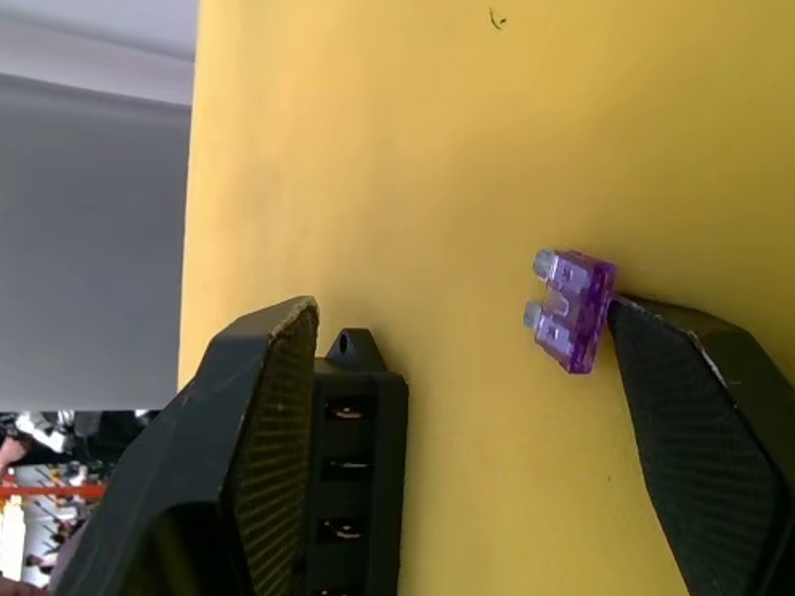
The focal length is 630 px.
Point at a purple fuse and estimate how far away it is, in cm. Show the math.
Location: (575, 307)
Endpoints: (552, 355), (581, 252)
Span in pixels = sqrt((581 - 552)^2 + (355 - 252)^2) = 107 px
True span: about 1.6 cm
Distance from the camera = focal length * true span / span in pixels = 630 * 1.6 / 107 = 9.4 cm
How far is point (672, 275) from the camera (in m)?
0.085
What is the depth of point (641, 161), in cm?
9.2
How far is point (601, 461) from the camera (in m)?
0.093
